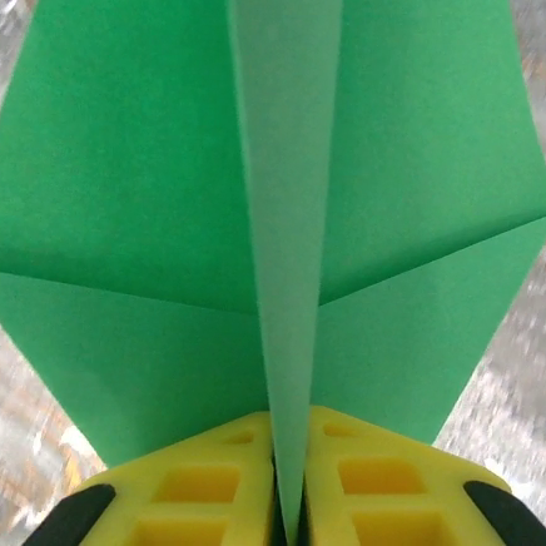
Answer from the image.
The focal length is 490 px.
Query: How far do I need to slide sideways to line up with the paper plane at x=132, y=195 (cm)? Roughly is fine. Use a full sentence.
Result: Lining my fingers up with the paper plane at x=132, y=195 takes a sideways move of 3cm to the left.
